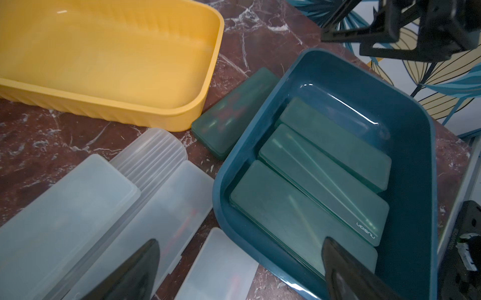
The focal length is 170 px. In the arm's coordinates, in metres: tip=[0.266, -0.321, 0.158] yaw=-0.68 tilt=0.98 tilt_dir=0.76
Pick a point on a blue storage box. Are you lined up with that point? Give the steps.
Blue storage box: at (374, 110)
Where the gripper would land if lowered vertically: (220, 245)
Gap right in the picture ≈ 0.302 m
Gap up in the picture ≈ 0.226 m
Picture right, in the arm's axes = (cos(yaw), sin(yaw)) = (cos(-0.68), sin(-0.68)) = (0.778, -0.629)
Picture up, in the arm's axes = (-sin(yaw), cos(yaw)) = (0.629, 0.778)
Move = gap right * picture right + gap up * picture up = 0.302 * (0.778, -0.629) + 0.226 * (0.629, 0.778) = (0.377, -0.014) m
New position = tip + move = (0.266, -0.321) + (0.377, -0.014) = (0.643, -0.335) m
Distance to move = sqrt(0.377^2 + (-0.014)^2) = 0.377 m
Lined up (within 0.02 m)? 0.377 >= 0.02, so no
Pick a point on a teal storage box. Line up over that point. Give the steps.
Teal storage box: at (288, 153)
Where the gripper would land if lowered vertically: (220, 245)
Gap right in the picture ≈ 0.097 m
Gap up in the picture ≈ 0.117 m
Picture right, in the arm's axes = (cos(yaw), sin(yaw)) = (cos(-0.68), sin(-0.68)) = (0.778, -0.629)
Picture up, in the arm's axes = (-sin(yaw), cos(yaw)) = (0.629, 0.778)
Move = gap right * picture right + gap up * picture up = 0.097 * (0.778, -0.629) + 0.117 * (0.629, 0.778) = (0.149, 0.030) m
New position = tip + move = (0.266, -0.321) + (0.149, 0.030) = (0.415, -0.291) m
Distance to move = sqrt(0.149^2 + 0.030^2) = 0.152 m
Lined up before the move (within 0.02 m)? 0.152 >= 0.02, so no
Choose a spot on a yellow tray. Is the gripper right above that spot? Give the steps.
Yellow tray: at (117, 60)
Where the gripper would land if lowered vertically: (220, 245)
Gap right in the picture ≈ -0.206 m
Gap up in the picture ≈ 0.286 m
Picture right, in the arm's axes = (cos(yaw), sin(yaw)) = (cos(-0.68), sin(-0.68)) = (0.778, -0.629)
Picture up, in the arm's axes = (-sin(yaw), cos(yaw)) = (0.629, 0.778)
Move = gap right * picture right + gap up * picture up = -0.206 * (0.778, -0.629) + 0.286 * (0.629, 0.778) = (0.020, 0.352) m
New position = tip + move = (0.266, -0.321) + (0.020, 0.352) = (0.286, 0.031) m
Distance to move = sqrt(0.020^2 + 0.352^2) = 0.353 m
Lined up (within 0.02 m)? 0.353 >= 0.02, so no
